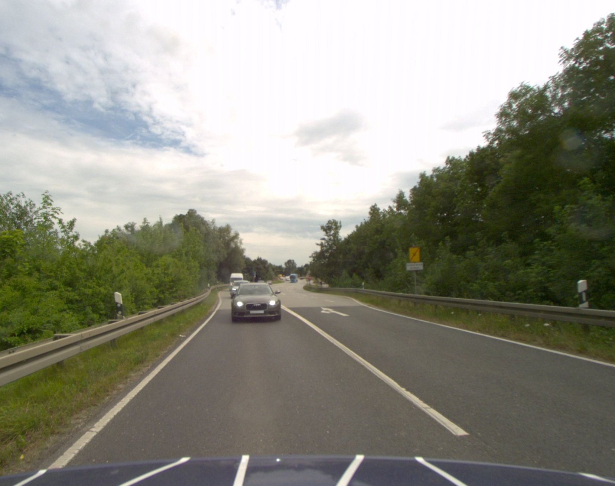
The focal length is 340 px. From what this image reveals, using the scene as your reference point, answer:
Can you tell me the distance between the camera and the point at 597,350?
744 centimetres

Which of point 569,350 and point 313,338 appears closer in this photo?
point 569,350

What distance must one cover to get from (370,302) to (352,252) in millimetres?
33735

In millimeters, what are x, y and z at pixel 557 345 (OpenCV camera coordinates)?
(4892, 2122, 7659)

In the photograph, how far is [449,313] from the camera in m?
12.7

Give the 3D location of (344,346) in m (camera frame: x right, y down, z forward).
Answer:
(0.80, 2.49, 8.17)

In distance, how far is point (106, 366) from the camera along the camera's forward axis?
520 cm

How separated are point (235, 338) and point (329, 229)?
1819 inches

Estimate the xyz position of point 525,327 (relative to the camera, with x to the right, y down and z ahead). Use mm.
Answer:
(5539, 2277, 9854)

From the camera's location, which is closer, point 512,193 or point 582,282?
point 582,282

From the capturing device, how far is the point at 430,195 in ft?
115

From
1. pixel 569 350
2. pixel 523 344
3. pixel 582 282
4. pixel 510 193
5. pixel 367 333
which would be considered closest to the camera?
pixel 569 350

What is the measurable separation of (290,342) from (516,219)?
16.6 m

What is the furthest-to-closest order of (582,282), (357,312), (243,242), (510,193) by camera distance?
(243,242) → (510,193) → (357,312) → (582,282)

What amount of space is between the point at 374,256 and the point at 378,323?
33.7 metres

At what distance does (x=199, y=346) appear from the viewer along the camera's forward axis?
8029 mm

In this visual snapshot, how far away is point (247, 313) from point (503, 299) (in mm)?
8857

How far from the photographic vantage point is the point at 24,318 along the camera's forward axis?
6.05 meters

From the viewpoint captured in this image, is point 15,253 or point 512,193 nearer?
point 15,253

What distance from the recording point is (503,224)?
69.6 ft

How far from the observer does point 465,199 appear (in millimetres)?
26830

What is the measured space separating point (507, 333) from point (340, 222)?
45.6 meters

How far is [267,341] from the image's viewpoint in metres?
8.78
